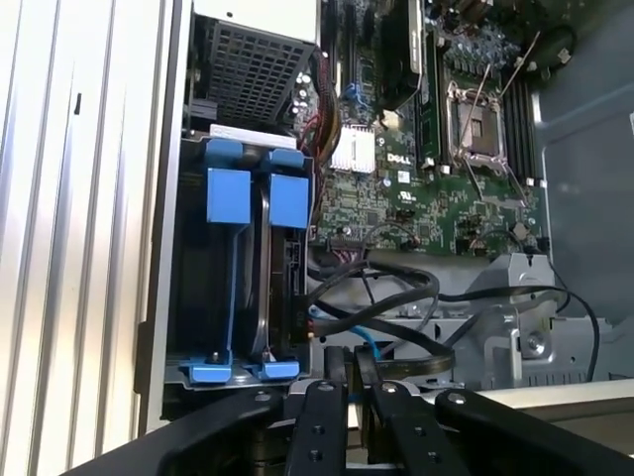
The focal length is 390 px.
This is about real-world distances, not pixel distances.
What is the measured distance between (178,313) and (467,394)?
25.3 cm

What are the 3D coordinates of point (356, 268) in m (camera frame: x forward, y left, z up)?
(0.346, -0.035, -0.022)

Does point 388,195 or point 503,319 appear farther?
point 388,195

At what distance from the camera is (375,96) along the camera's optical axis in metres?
0.390

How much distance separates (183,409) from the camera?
0.533 feet

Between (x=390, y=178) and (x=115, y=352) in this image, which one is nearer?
(x=115, y=352)

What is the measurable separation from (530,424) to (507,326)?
15.8 cm

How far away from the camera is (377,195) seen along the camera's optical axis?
37.5 centimetres

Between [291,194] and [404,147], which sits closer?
[291,194]

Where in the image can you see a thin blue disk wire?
(369, 341)

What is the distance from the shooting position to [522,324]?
1.019 ft

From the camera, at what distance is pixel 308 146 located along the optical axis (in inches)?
11.63

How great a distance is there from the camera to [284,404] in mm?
108

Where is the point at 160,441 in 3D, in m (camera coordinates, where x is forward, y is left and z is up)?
(0.086, 0.034, -0.044)

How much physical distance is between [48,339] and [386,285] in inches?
11.15

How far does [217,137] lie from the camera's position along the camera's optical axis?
18.9cm

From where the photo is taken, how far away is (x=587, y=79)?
418 mm

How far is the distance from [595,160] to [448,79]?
0.175 m
